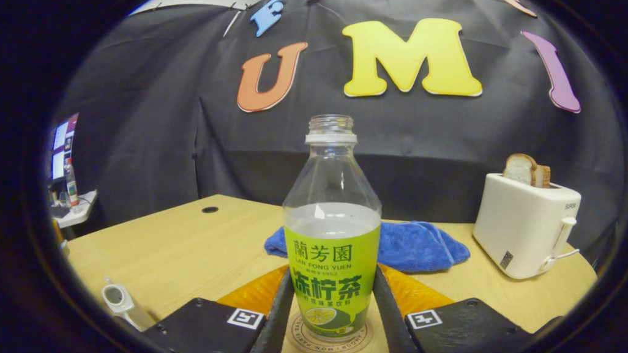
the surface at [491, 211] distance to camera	25.1 cm
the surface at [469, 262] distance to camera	23.2 cm
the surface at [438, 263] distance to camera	23.6 cm
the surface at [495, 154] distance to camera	28.8 cm
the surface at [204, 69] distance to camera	83.5 cm
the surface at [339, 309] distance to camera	9.8 cm
